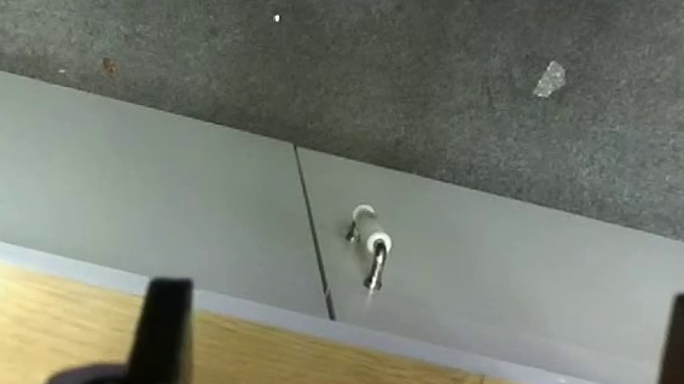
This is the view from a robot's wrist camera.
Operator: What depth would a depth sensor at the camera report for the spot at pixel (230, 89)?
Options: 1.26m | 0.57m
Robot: 1.26m
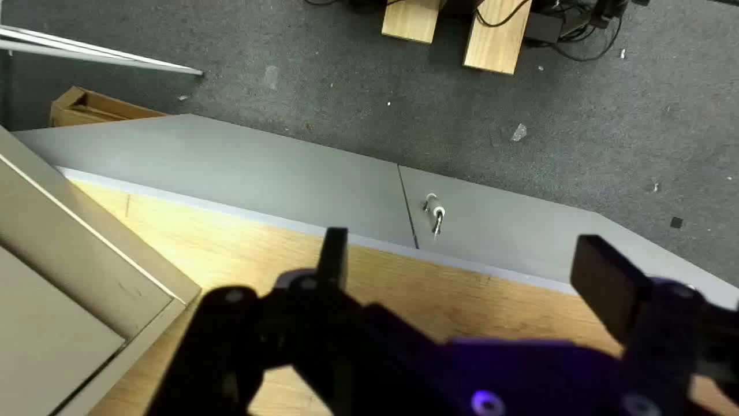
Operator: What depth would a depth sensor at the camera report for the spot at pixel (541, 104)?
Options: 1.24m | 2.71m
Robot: 1.24m
